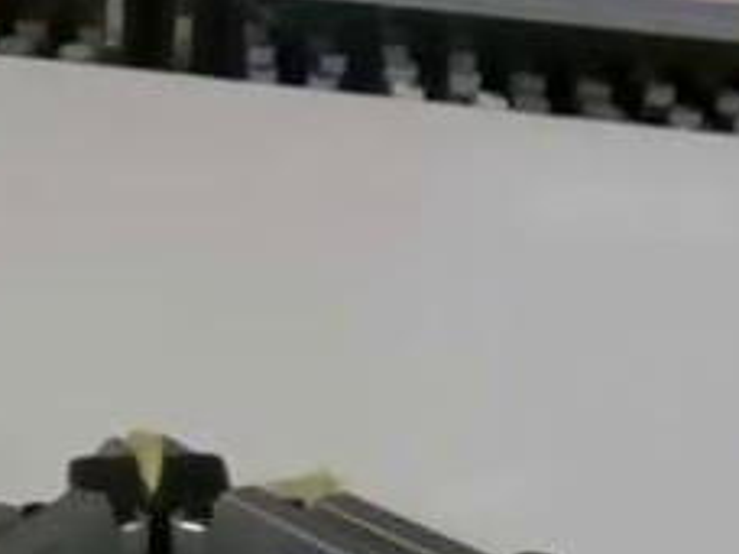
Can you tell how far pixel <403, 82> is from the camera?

About 114.3 cm

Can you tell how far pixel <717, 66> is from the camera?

About 132.5 cm

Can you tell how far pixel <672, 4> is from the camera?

About 105.5 cm

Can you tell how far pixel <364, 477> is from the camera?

About 32.6 cm

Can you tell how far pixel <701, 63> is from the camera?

About 132.7 cm

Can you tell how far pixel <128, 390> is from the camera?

About 33.8 cm

